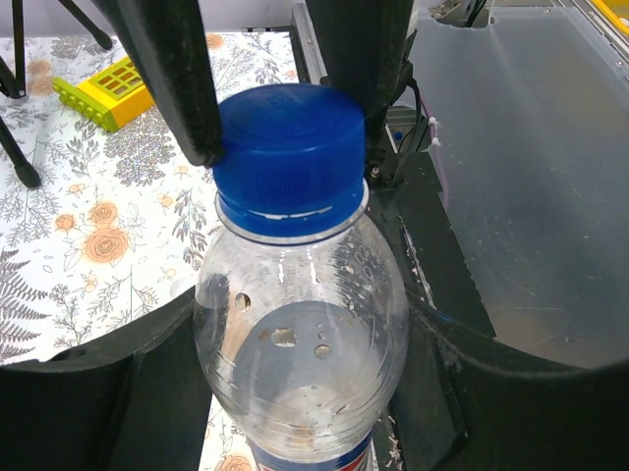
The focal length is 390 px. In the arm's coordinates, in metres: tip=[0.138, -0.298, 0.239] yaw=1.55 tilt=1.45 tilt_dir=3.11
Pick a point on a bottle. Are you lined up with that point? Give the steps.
Bottle: pixel (302, 313)
Spot straight below the gripper: (303, 285)
Offset right in the image ≈ -0.002 m
Offset up in the image ≈ -0.033 m
Image right, in the arm's axes = (cos(yaw), sin(yaw)) = (cos(1.55), sin(1.55)) = (0.021, 1.000)
Image up, in the arm's axes = (-sin(yaw), cos(yaw)) = (-1.000, 0.021)
Move = offset right * image right + offset up * image up = -0.002 * (0.021, 1.000) + (-0.033) * (-1.000, 0.021) = (0.033, -0.003) m
Target = tip + move = (0.138, -0.298) + (0.033, -0.003) = (0.171, -0.301) m
Length of the move = sqrt(0.033^2 + (-0.003)^2) = 0.033 m
Lined up (within 0.02 m)? 0.033 >= 0.02, so no
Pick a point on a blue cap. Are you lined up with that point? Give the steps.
Blue cap: pixel (291, 166)
Spot straight below the gripper: (303, 285)
Offset right in the image ≈ -0.006 m
Offset up in the image ≈ -0.021 m, ignoring height (the point only appears above the landing spot because of the viewpoint)
Image right, in the arm's axes = (cos(yaw), sin(yaw)) = (cos(1.55), sin(1.55)) = (0.021, 1.000)
Image up, in the arm's axes = (-sin(yaw), cos(yaw)) = (-1.000, 0.021)
Move = offset right * image right + offset up * image up = -0.006 * (0.021, 1.000) + (-0.021) * (-1.000, 0.021) = (0.021, -0.006) m
Target = tip + move = (0.138, -0.298) + (0.021, -0.006) = (0.159, -0.304) m
Length of the move = sqrt(0.021^2 + (-0.006)^2) = 0.022 m
Lined up (within 0.02 m)? 0.022 >= 0.02, so no
